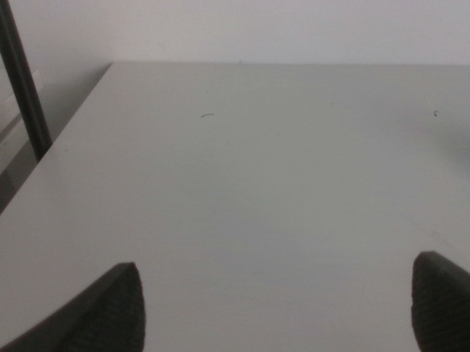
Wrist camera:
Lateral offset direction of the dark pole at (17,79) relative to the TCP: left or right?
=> left
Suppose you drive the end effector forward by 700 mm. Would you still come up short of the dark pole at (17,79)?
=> no
